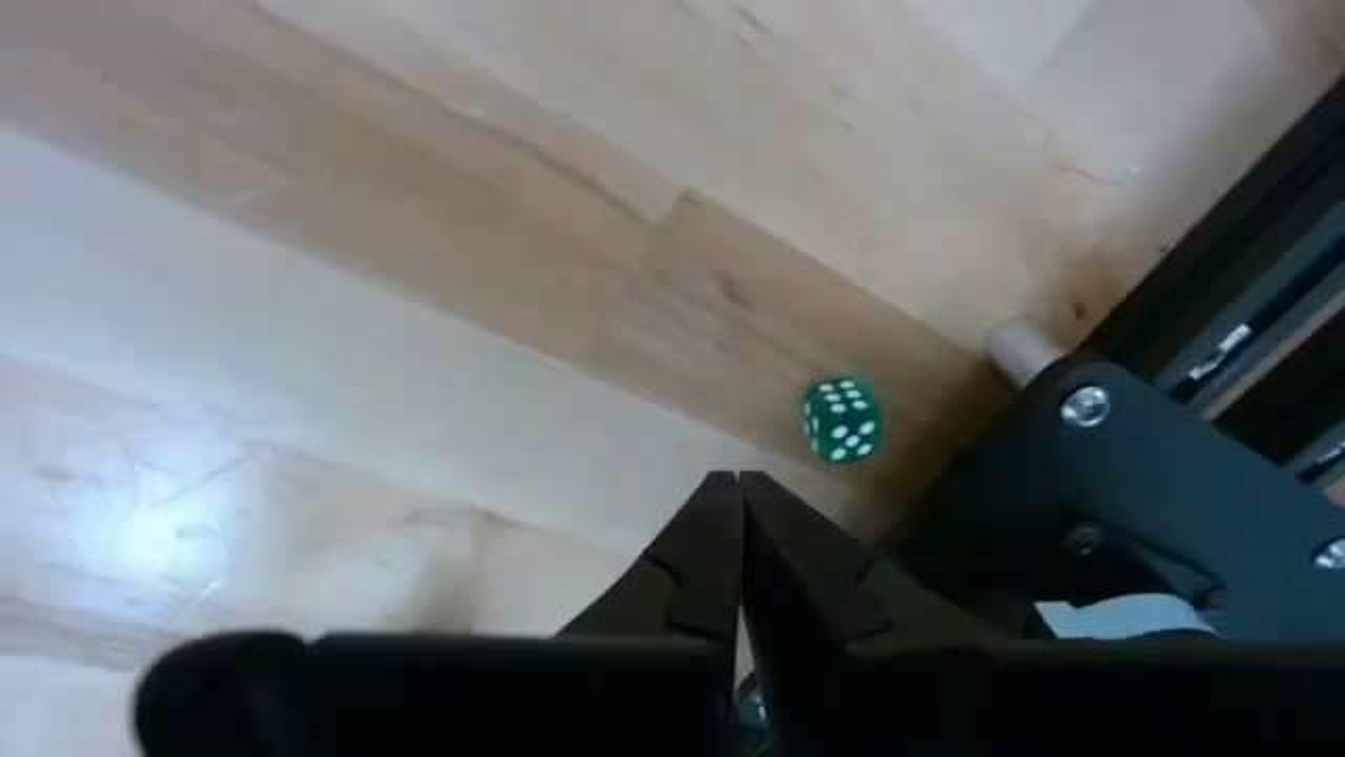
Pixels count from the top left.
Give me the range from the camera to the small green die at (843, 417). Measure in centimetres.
Roughly 15.1 cm.

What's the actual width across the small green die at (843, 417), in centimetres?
Roughly 1.7 cm.

